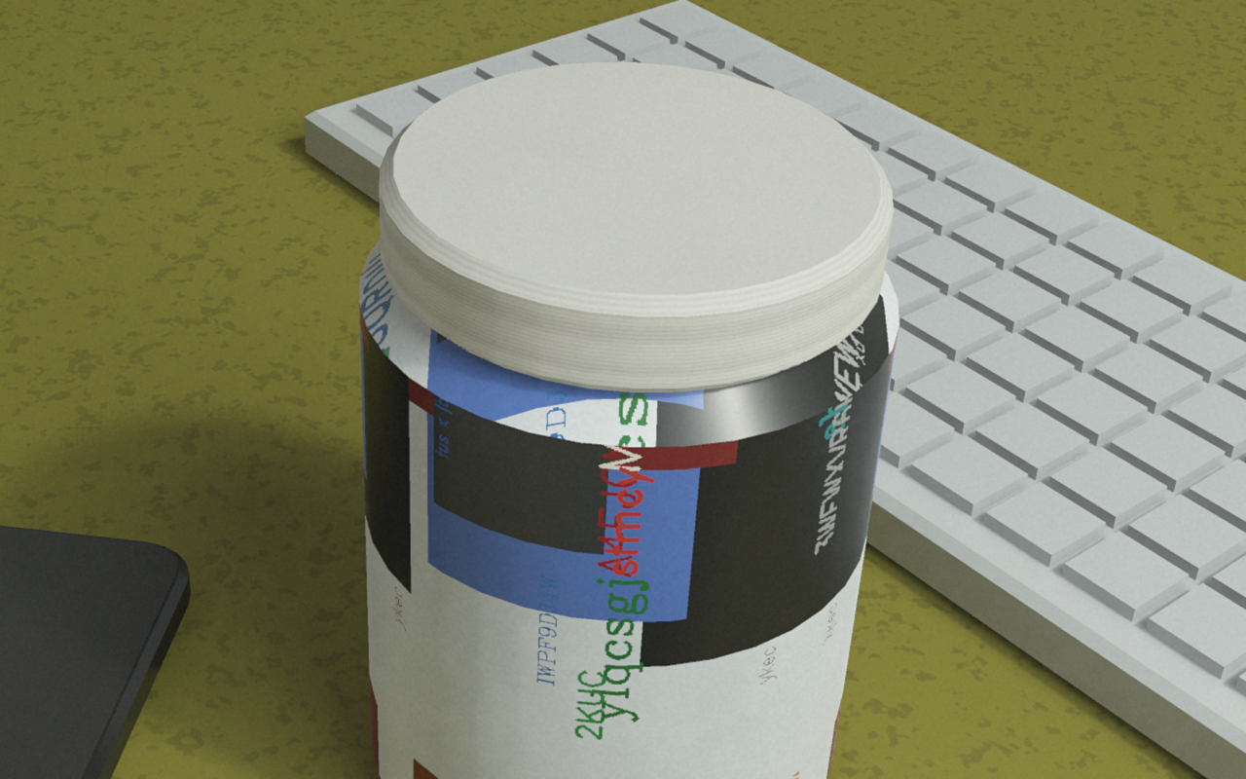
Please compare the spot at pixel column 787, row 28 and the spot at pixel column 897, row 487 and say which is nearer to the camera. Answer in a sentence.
The spot at pixel column 897, row 487 is closest.
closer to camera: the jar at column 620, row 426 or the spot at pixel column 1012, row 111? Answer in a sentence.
The jar at column 620, row 426 is in front.
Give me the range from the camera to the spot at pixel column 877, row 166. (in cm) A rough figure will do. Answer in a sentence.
That's 28 cm.
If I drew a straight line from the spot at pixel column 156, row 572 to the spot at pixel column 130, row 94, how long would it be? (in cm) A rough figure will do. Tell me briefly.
About 21 cm, straight-line.
